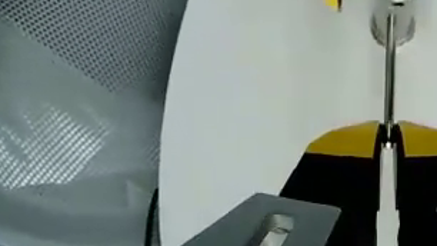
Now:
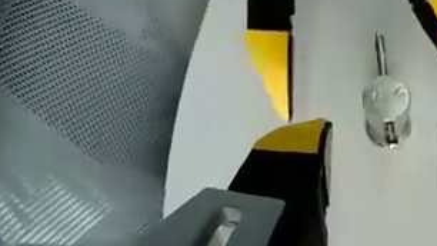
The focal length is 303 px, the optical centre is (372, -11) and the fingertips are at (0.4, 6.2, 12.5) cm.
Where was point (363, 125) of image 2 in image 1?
[369, 20]
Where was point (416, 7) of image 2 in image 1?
out of view
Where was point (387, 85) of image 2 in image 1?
out of view
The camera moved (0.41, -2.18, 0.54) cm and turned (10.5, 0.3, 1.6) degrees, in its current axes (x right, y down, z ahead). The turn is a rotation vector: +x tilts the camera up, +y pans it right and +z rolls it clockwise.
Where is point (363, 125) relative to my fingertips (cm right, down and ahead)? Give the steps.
In image 1: (369, 20)
Lens distortion: too large to triangulate
Estimated depth ≈ 17.0 cm
Right of the camera ≈ -0.5 cm
Down from the camera ≈ 8.2 cm
Offset = (right, down, depth) - fingertips = (-0.5, 8.2, 17.0) - (0.4, 6.2, 12.5) = (-0.9, 2.0, 4.5) cm
Would closing now pinch that exact spot? no
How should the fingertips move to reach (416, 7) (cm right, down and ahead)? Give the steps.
In image 1: out of view, so can't triangulate
Estimated depth ≈ 16.0 cm
Right of the camera = (x - centre x) · depth / focal length = (416 - 372) · 16.0 / 303 = 2.3 cm
Down from the camera = (y - centre y) · depth / focal length = (7 - (-11)) · 16.0 / 303 = 1.0 cm
Offset = (right, down, depth) - fingertips = (2.3, 1.0, 16.0) - (0.4, 6.2, 12.5) = (1.9, -5.2, 3.5) cm
Would closing now pinch that exact spot? no
